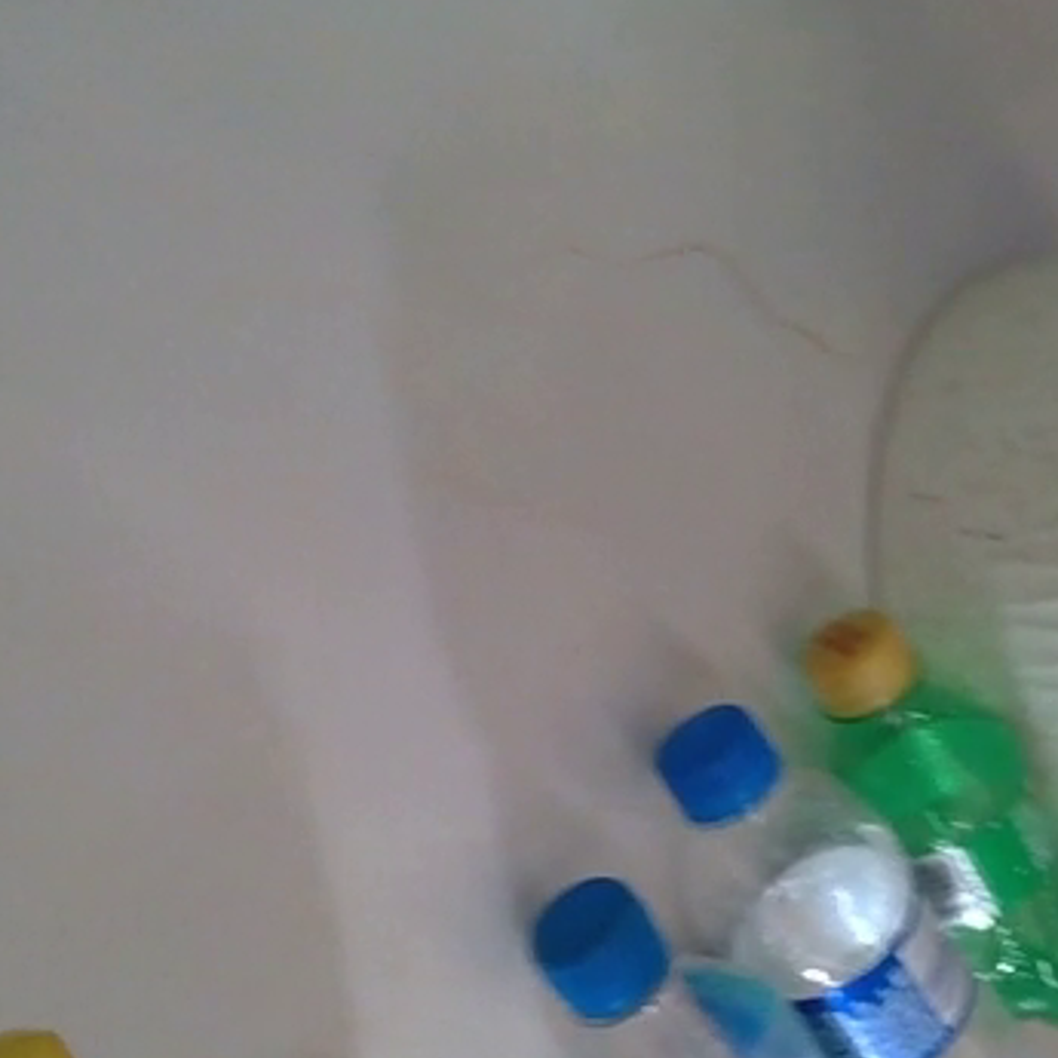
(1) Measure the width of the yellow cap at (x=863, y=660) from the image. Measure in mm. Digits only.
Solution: 30
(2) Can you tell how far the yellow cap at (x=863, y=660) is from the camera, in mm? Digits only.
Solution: 340
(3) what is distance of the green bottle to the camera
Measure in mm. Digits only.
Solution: 351
